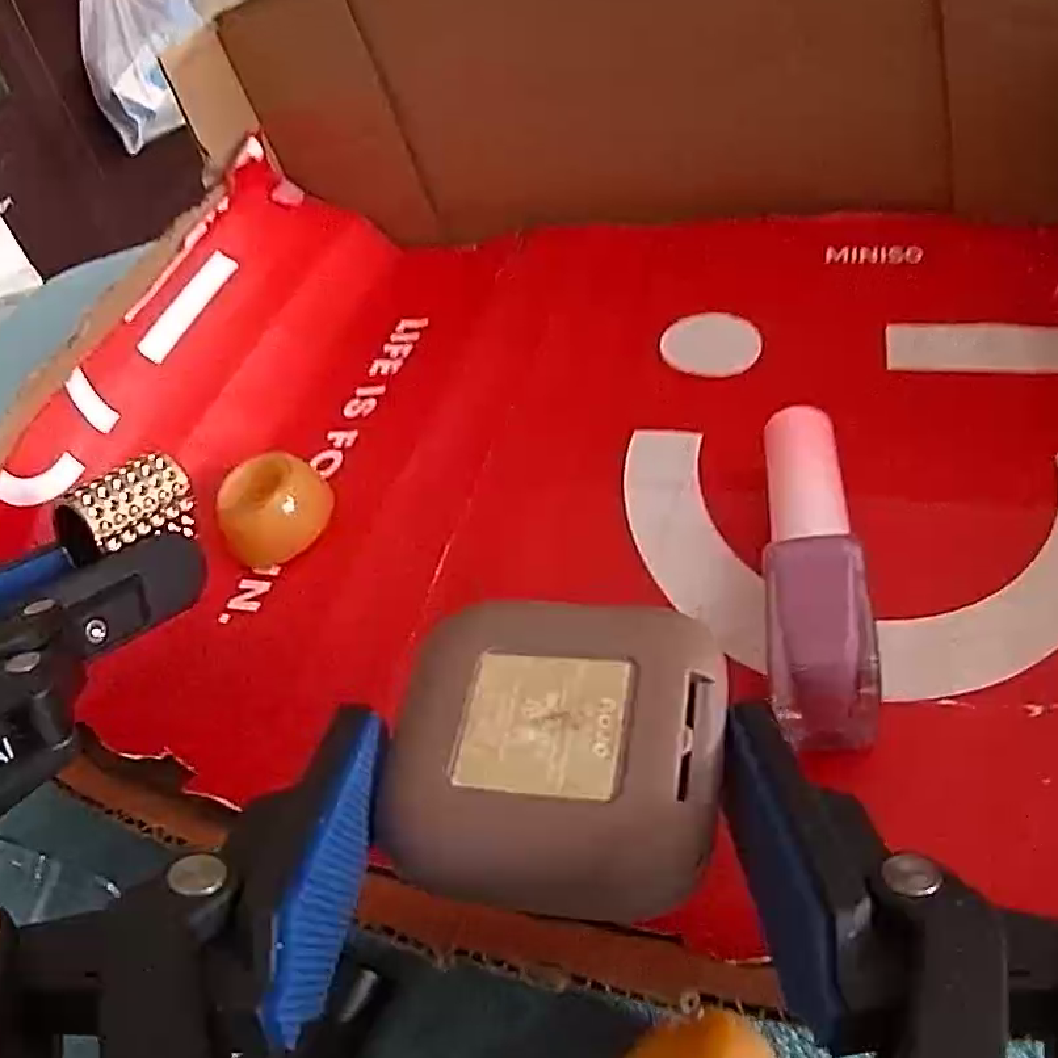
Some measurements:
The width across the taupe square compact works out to 4.7 cm.
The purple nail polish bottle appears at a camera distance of 13.3 cm.
